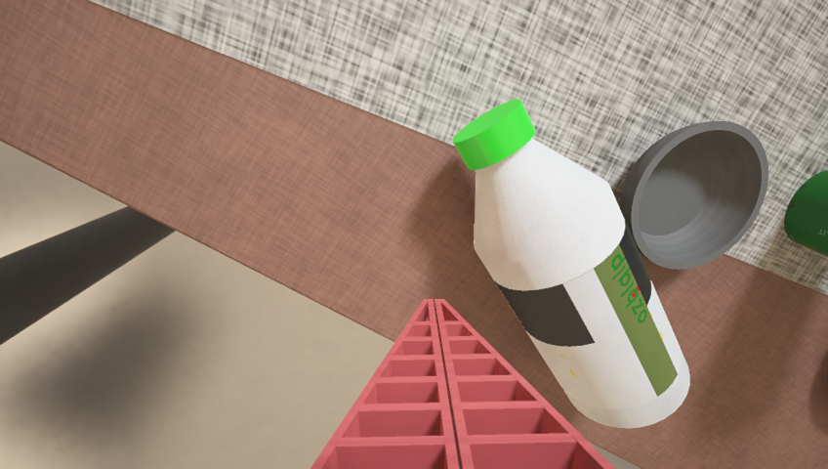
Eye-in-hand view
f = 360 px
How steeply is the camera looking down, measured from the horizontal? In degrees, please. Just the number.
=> 70
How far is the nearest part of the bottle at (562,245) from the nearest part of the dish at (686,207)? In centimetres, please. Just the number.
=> 1.0
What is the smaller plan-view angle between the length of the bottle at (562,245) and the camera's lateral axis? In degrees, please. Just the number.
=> 57
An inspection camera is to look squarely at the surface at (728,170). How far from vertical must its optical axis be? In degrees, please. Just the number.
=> 57
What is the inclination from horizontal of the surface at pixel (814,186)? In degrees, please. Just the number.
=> 82
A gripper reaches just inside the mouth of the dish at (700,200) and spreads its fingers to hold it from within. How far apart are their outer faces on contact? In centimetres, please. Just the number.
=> 6.7
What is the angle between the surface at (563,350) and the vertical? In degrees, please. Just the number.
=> 42
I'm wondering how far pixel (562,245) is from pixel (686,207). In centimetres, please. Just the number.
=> 12.3
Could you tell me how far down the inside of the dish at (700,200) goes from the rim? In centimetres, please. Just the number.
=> 1.9
